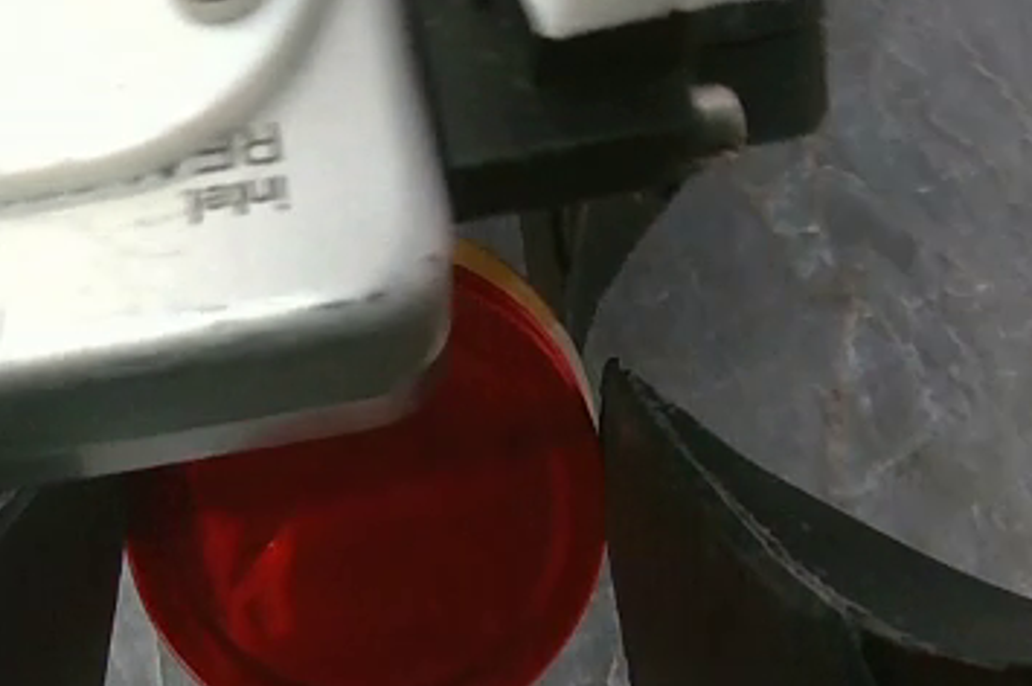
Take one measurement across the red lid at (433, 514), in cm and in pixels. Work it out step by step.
True span ≈ 6.0 cm
Endpoints: (195, 674), (589, 411)
Apparent span = √((589 − 195)² + (674 − 411)²) = 474 px
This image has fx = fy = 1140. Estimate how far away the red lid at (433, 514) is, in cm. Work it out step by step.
Distance from the camera = focal length × true span ÷ apparent span = 1140 × 6.0 ÷ 474 = 14.4 cm
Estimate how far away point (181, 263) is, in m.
0.06
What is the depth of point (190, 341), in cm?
6.3
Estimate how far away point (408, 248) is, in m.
0.06
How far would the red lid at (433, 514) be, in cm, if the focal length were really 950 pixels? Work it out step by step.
Distance from the camera = focal length × true span ÷ apparent span = 950 × 6.0 ÷ 474 = 12.0 cm
